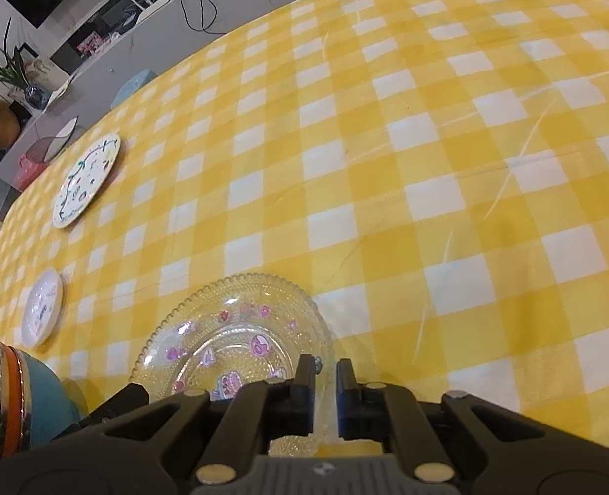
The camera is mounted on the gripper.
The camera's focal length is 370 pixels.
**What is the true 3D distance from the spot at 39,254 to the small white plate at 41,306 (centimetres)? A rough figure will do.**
about 12 centimetres

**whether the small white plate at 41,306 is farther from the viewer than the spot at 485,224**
yes

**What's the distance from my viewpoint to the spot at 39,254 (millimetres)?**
about 432 millimetres

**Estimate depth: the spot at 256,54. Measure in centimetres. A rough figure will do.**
about 38 centimetres

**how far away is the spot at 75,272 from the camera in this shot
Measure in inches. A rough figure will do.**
about 14 inches

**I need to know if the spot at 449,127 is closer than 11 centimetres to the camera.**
no

